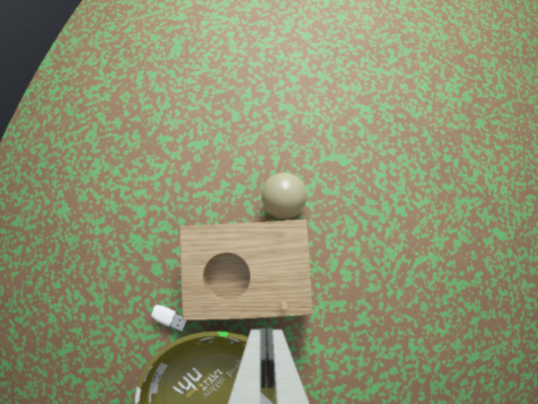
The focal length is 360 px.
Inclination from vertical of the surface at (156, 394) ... 41 degrees
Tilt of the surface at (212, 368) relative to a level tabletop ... 0 degrees
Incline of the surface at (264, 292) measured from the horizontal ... 0 degrees
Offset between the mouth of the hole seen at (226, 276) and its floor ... 18 mm
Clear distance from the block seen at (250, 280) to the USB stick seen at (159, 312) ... 7 mm
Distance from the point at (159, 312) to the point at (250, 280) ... 96 mm
